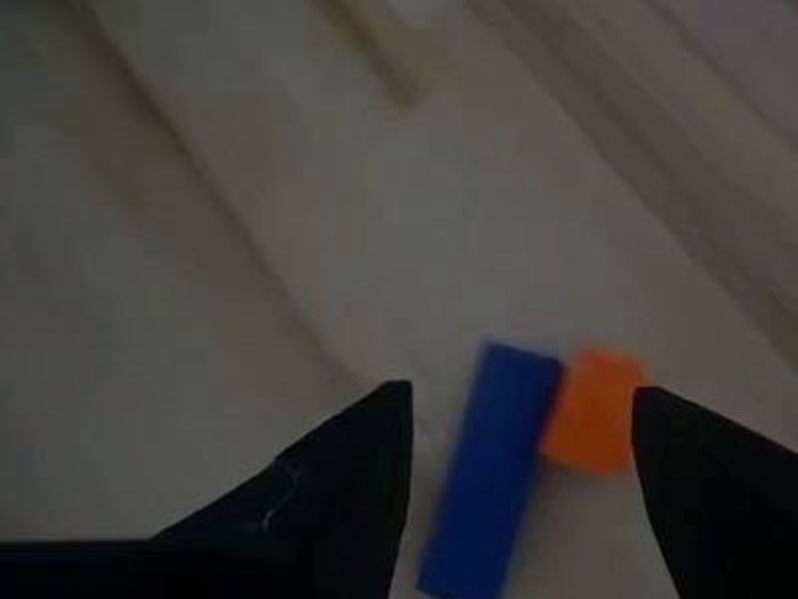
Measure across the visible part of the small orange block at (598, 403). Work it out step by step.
Physical span ≈ 3.3 cm
Endpoints: (582, 470), (612, 350)
Span in the image = √((612 - 582)² + (470 - 350)²) = 124 px
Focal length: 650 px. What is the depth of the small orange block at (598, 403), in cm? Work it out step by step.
Distance from the camera = focal length × physical span / span in the image = 650 × 3.3 / 124 = 17.3 cm
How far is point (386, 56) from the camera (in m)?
0.242
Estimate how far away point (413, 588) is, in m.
0.199
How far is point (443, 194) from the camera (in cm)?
22.6
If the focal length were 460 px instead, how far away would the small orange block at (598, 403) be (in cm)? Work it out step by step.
Distance from the camera = focal length × physical span / span in the image = 460 × 3.3 / 124 = 12.2 cm
